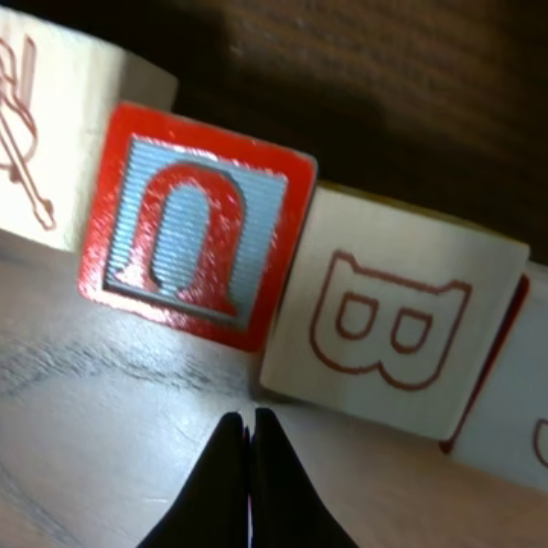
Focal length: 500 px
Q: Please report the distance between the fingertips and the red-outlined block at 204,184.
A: 54 mm
